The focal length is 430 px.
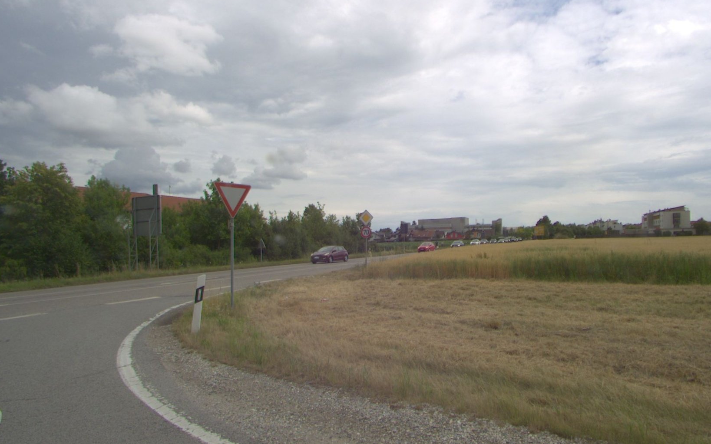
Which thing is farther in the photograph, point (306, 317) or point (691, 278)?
point (691, 278)

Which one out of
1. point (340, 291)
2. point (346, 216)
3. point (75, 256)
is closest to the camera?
point (340, 291)

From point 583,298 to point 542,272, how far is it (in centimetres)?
462

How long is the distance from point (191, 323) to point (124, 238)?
28930 mm

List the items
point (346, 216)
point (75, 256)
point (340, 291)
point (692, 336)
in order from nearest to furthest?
point (692, 336) → point (340, 291) → point (75, 256) → point (346, 216)

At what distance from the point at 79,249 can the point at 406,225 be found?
45.6m

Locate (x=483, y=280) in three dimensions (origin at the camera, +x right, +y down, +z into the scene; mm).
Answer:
(4737, 2078, 15417)

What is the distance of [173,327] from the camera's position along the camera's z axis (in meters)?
7.96

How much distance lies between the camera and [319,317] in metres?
8.98

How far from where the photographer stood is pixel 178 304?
11.0 metres

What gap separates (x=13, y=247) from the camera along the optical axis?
3340 cm

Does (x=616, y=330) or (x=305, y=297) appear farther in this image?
(x=305, y=297)

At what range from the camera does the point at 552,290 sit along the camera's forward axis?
12.5 m

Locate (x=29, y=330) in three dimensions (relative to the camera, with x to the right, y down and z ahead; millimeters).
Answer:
(-5896, 1908, 7993)

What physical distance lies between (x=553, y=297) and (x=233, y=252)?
35801 millimetres

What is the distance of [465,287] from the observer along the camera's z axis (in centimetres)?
1351

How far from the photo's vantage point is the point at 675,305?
9.84 metres

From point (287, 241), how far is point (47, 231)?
22836 millimetres

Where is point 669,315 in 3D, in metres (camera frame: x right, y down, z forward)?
(6.80, 1.94, 8.78)

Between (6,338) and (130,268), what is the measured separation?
71.5 feet

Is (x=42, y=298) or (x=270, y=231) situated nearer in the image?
(x=42, y=298)

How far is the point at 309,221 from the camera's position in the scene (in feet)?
193

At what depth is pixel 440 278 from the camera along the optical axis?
54.4ft
